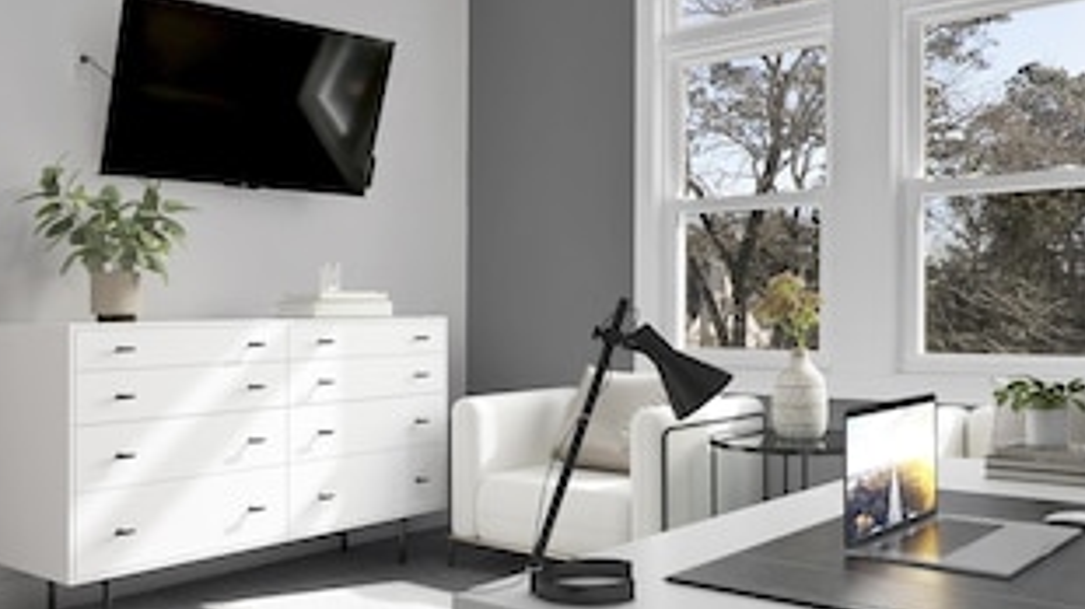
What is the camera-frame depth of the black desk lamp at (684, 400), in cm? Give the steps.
Opposite edges: (669, 340), (551, 601)
True size across the view ≈ 36.9 cm
Apparent size = √((669 − 551)² + (601 − 340)²) = 286 px
Focal length ≈ 1170 px
Distance from the camera = focal length × true size / apparent size = 1170 × 36.9 / 286 = 151.0 cm
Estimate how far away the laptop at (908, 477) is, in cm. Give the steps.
Opposite edges: (843, 533), (1077, 533)
True size across the view ≈ 35.4 cm
Apparent size = 1077 − 843 = 234 px
Distance from the camera = focal length × true size / apparent size = 1170 × 35.4 / 234 = 177.0 cm
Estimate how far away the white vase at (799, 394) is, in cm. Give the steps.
Opposite edges: (800, 346), (800, 440)
True size across the view ≈ 32.7 cm
Apparent size = 440 − 346 = 94 px
Distance from the camera = focal length × true size / apparent size = 1170 × 32.7 / 94 = 407.0 cm
